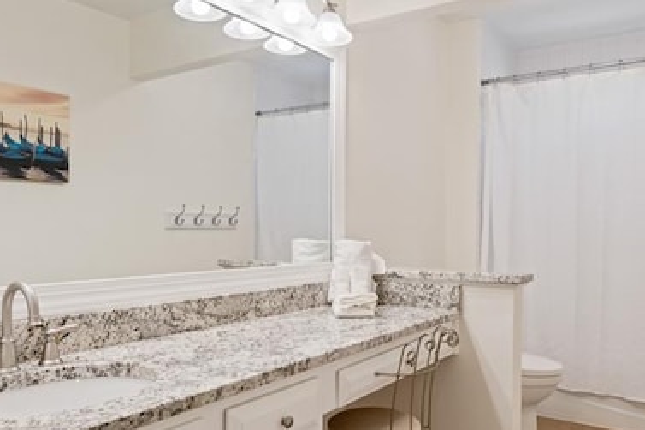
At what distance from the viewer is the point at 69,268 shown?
5.20ft

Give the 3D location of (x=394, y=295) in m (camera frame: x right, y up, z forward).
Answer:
(0.32, -0.35, 2.44)

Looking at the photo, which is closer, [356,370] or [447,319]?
[356,370]

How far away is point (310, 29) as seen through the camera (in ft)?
7.95

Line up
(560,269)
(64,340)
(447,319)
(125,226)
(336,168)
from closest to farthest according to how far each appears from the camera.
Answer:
(64,340)
(125,226)
(447,319)
(336,168)
(560,269)

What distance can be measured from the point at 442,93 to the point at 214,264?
2.03 metres

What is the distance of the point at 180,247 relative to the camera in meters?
1.90

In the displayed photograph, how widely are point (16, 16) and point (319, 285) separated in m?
1.46

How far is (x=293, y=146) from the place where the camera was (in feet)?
8.02

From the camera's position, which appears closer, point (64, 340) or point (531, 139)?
point (64, 340)

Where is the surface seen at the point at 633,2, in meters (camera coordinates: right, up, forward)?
(1.79, 1.22, 3.17)

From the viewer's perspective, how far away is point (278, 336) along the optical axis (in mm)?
1754

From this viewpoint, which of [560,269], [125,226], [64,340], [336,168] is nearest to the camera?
[64,340]

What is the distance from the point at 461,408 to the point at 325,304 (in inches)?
28.1

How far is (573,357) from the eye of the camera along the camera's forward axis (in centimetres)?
320

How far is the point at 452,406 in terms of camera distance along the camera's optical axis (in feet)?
7.58

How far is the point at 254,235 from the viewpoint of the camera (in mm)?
2219

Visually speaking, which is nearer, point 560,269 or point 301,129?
point 301,129

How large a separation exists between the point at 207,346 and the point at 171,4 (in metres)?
1.11

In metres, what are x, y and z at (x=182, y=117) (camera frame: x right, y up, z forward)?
(-0.48, 0.33, 1.95)

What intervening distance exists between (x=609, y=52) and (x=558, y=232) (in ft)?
4.55

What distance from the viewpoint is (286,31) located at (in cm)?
233

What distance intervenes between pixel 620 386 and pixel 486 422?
130 centimetres
